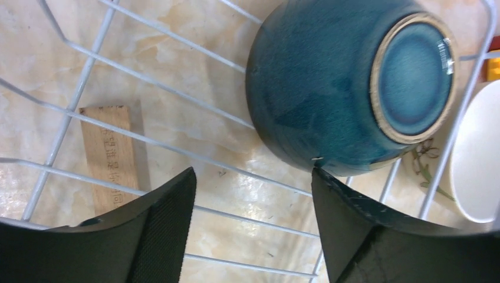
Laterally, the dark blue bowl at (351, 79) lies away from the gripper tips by forty-three millimetres right.
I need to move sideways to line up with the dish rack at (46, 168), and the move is one hundred twenty millimetres left.
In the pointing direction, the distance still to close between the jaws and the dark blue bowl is eleven millimetres.
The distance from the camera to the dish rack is one hundred forty-five millimetres.
